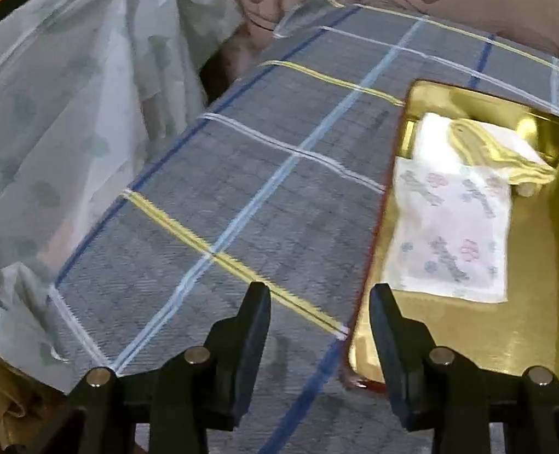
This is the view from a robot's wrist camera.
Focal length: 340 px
- range delta the point at (336, 192) minus the point at (499, 289): 6.7 centimetres
- depth excess of the point at (143, 242) over the point at (485, 390): 18.6 centimetres
- the point at (165, 97) range from camera: 70.0 centimetres
